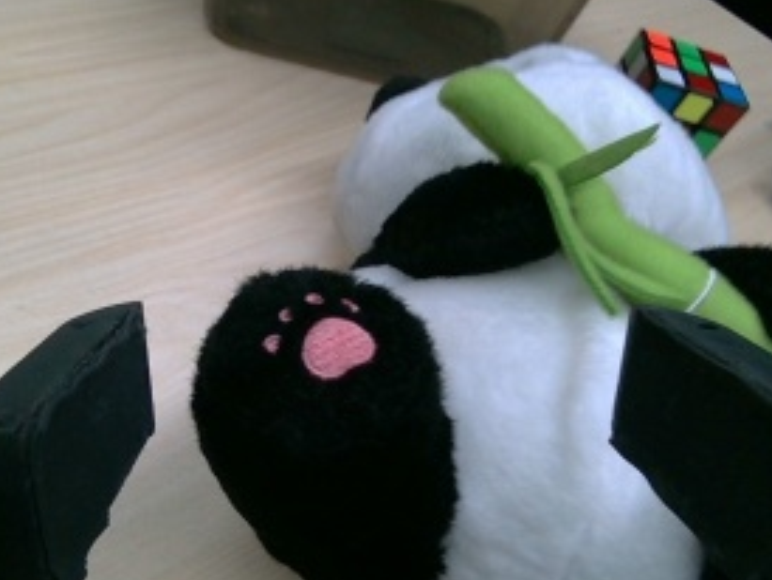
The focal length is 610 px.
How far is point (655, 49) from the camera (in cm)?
34.0
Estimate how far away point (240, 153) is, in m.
0.300
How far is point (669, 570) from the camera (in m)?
0.117
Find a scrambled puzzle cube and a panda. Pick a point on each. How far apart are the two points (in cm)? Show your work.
Scrambled puzzle cube: pixel (683, 74), depth: about 33.1 cm
Panda: pixel (483, 564), depth: about 12.5 cm
Offset across the image: about 24.1 cm
Depth offset = 33.1 - 12.5 = 20.6 cm
Total distance = sqrt(offset across the image^2 + depth offset^2) = sqrt(24.1^2 + 20.6^2) = 31.7 cm
